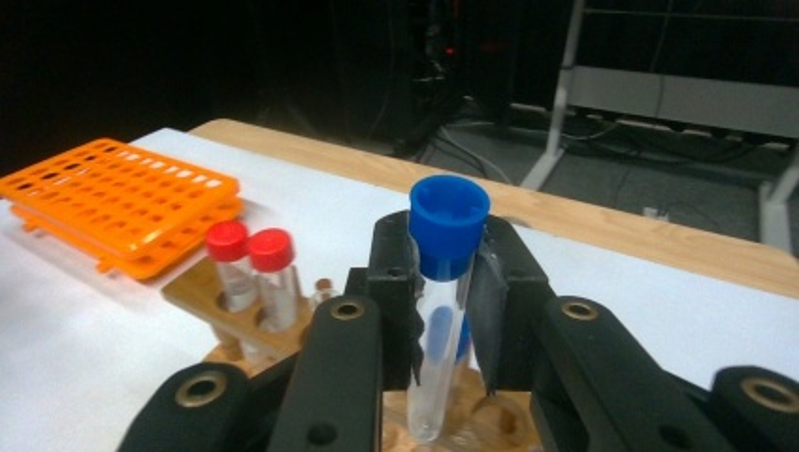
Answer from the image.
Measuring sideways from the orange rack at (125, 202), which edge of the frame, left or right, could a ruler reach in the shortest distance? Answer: Left
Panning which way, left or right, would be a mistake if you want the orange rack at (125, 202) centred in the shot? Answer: Right
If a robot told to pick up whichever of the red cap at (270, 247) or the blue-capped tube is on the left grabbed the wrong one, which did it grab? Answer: The blue-capped tube
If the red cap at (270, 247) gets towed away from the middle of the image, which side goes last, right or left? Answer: Right
